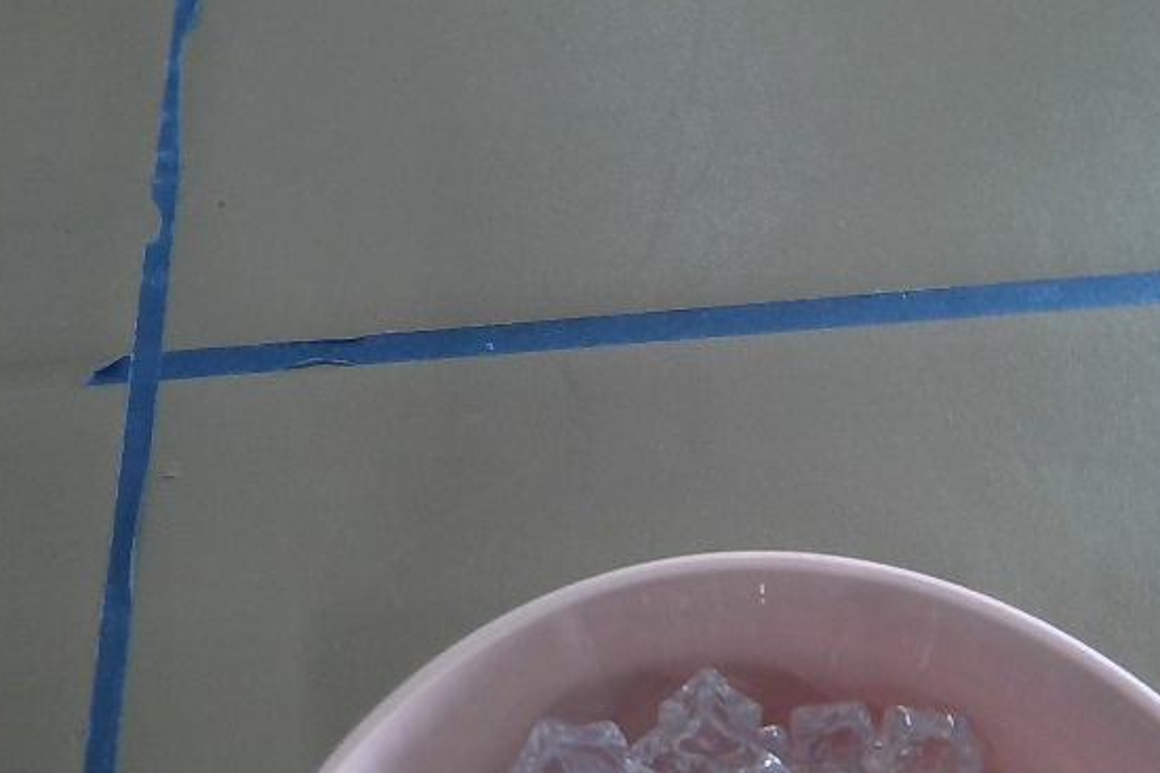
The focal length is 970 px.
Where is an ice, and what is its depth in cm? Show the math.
Pixel: (828, 731)
Edge pixels: (790, 744), (870, 744)
Apparent size = 870 − 790 = 80 px
Real size ≈ 1.8 cm
Depth = focal length × real size / apparent size = 970 × 1.8 / 80 = 21.8 cm
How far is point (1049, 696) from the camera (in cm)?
18.5
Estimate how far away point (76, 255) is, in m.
0.33
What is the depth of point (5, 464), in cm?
31.4
